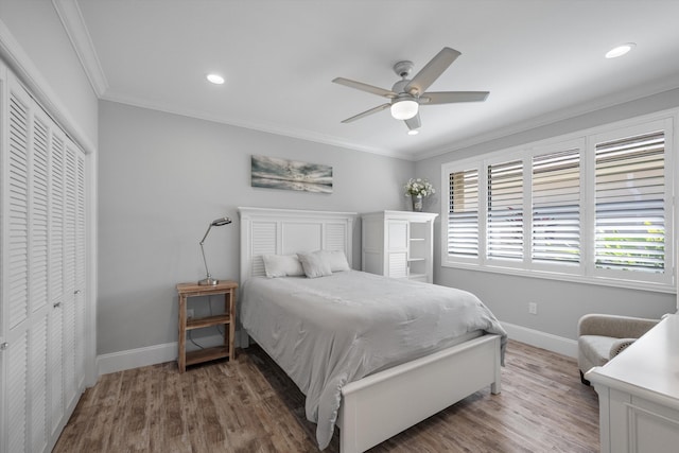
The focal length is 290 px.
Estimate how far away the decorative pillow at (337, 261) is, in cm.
367.0
